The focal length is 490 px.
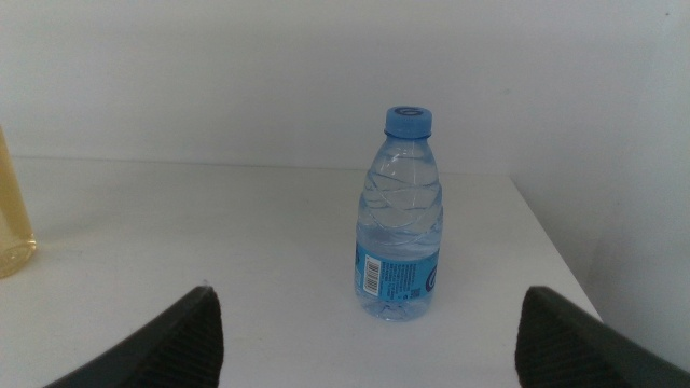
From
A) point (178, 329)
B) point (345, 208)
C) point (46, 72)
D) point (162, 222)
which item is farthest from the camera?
point (46, 72)

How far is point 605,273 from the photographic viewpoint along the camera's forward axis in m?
0.642

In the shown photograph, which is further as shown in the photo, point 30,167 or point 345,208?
point 30,167

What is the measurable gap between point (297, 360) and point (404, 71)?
0.371 m

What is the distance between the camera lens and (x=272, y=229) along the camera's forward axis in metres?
0.504

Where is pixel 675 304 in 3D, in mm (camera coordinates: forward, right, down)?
(490, 339, 108)

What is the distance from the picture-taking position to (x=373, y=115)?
606mm

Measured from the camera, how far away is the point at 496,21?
0.549 metres

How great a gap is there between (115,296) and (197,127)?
0.280 meters

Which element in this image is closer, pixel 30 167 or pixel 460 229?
pixel 460 229

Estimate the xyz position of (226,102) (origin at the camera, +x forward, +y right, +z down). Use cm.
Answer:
(60.4, -13.8, -11.6)

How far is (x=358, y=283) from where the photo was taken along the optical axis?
381mm

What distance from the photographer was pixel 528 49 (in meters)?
0.562

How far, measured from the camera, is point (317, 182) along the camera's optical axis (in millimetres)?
609

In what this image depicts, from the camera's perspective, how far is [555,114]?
0.596 m

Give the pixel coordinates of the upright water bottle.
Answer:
[401, 216]

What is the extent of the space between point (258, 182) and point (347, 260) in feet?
0.651

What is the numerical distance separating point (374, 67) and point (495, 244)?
247mm
